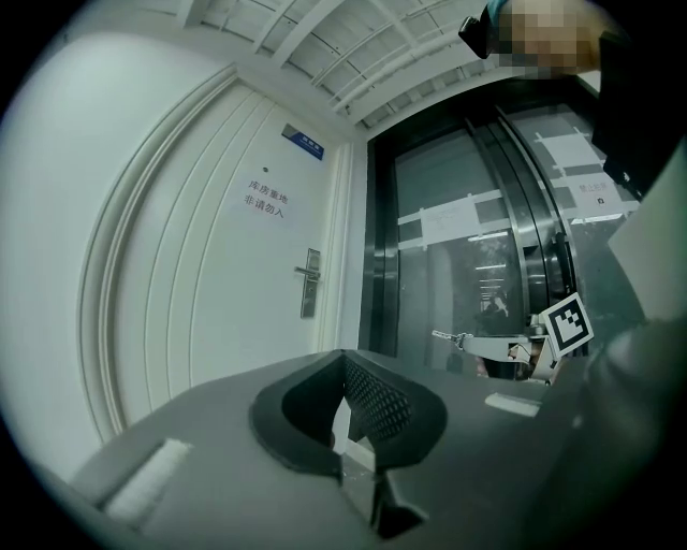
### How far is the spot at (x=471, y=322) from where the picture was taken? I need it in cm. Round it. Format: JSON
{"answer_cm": 63}

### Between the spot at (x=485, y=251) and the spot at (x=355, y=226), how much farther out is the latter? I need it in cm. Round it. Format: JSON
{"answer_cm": 36}

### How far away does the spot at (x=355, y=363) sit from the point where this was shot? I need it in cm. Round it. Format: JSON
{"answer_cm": 9}

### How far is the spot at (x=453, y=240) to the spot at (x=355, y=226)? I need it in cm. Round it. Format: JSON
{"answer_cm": 58}

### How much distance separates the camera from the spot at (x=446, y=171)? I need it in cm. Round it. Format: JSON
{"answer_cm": 86}

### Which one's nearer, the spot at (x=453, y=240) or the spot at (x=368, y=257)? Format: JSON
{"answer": "spot at (x=453, y=240)"}

